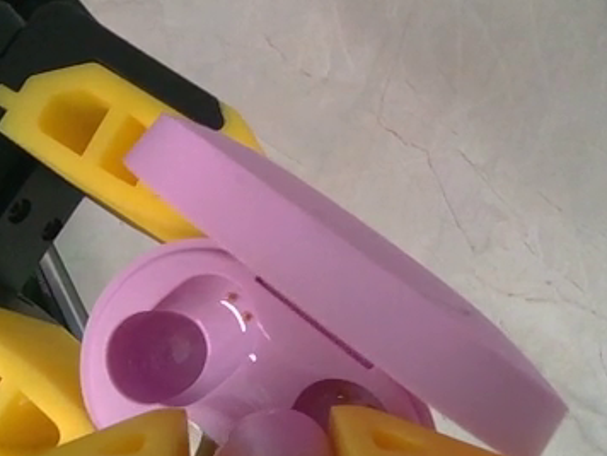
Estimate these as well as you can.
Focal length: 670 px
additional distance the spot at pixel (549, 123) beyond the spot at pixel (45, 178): 18.8 cm
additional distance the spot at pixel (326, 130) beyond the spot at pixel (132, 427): 31.4 cm
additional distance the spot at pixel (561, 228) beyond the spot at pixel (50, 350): 21.2 cm
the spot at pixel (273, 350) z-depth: 10.0 cm
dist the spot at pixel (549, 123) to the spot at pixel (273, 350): 28.3 cm
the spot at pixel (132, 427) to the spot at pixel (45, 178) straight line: 9.0 cm
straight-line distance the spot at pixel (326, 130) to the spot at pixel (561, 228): 14.0 cm
